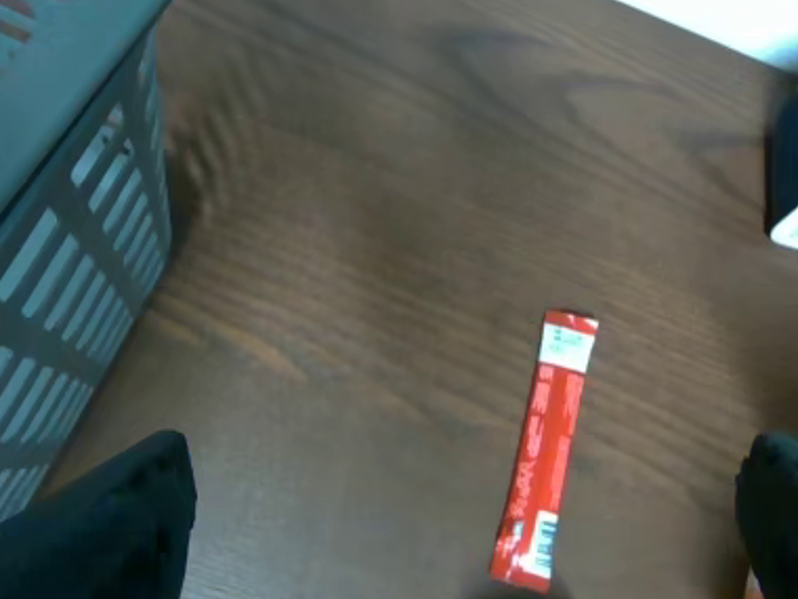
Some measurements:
1. how far the red packet at (523, 553) from gripper fingers
(Unit: centimeters) Just the number.
32.3
